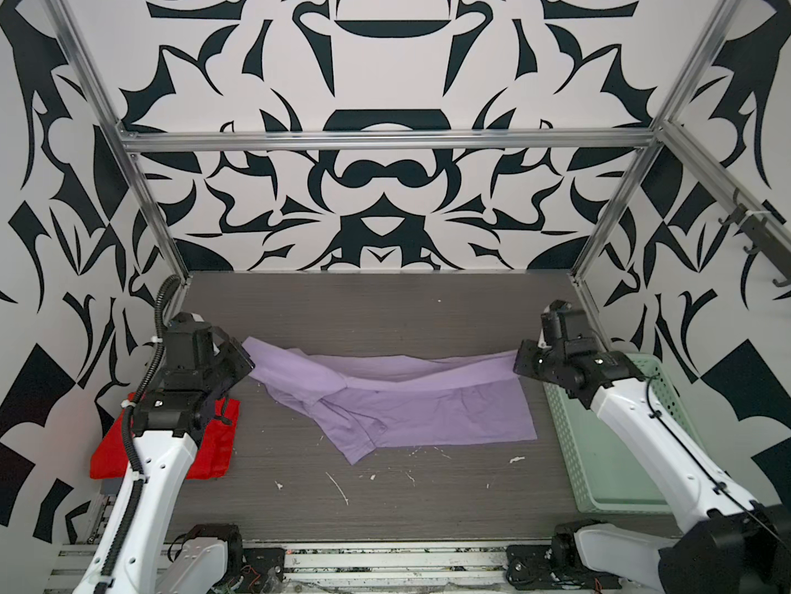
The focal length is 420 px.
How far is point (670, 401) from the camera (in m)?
0.905
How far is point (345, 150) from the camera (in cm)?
98.9
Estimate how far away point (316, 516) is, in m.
0.819
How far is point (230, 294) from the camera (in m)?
1.264
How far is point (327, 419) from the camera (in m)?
0.929
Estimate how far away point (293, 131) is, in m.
0.956
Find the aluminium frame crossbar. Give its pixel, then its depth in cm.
(391, 139), 91.4 cm
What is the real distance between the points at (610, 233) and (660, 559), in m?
0.890
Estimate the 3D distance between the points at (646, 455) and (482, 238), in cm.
80.2
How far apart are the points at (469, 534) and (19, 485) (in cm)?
78.4
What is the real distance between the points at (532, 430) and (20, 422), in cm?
97.1
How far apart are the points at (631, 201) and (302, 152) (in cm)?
82.4
